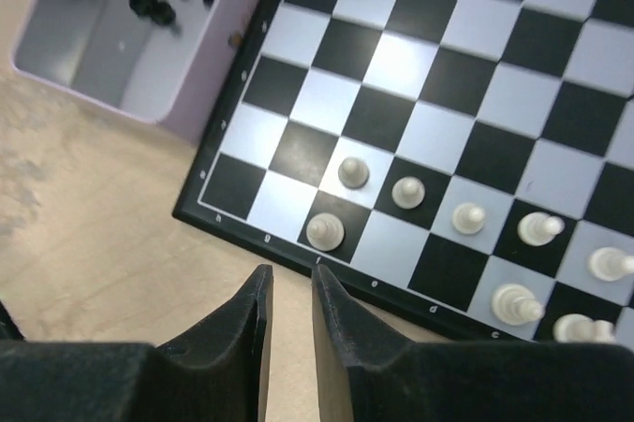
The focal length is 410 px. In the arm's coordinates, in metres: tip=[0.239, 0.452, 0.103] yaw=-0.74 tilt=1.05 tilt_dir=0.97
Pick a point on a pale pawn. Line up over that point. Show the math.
Pale pawn: pixel (611, 264)
Going straight down, the gripper lands at: (324, 277)
Gap right in the picture ≈ 0.135 m
Gap up in the picture ≈ 0.004 m
Picture right, in the arm's axes = (cos(yaw), sin(yaw)) = (cos(-0.74), sin(-0.74)) = (0.738, -0.674)
Picture up, in the arm's axes = (-sin(yaw), cos(yaw)) = (0.674, 0.738)
Move = gap right · picture right + gap up · picture up = 0.135 · (0.738, -0.674) + 0.004 · (0.674, 0.738) = (0.102, -0.088) m
Target = tip + move = (0.239, 0.452) + (0.102, -0.088) = (0.341, 0.364) m
Distance to move = √(0.102² + (-0.088)²) = 0.135 m
Already lined up (within 0.02 m)? 0.135 ≥ 0.02, so no
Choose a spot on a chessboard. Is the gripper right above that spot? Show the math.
Chessboard: pixel (499, 105)
Going straight down, the gripper lands at: (324, 277)
Gap right in the picture ≈ 0.092 m
Gap up in the picture ≈ 0.086 m
Picture right, in the arm's axes = (cos(yaw), sin(yaw)) = (cos(-0.74), sin(-0.74)) = (0.738, -0.674)
Picture up, in the arm's axes = (-sin(yaw), cos(yaw)) = (0.674, 0.738)
Move = gap right · picture right + gap up · picture up = 0.092 · (0.738, -0.674) + 0.086 · (0.674, 0.738) = (0.126, 0.001) m
Target = tip + move = (0.239, 0.452) + (0.126, 0.001) = (0.365, 0.453) m
Distance to move = √(0.126² + 0.001²) = 0.126 m
Lined up (within 0.02 m)? 0.126 ≥ 0.02, so no
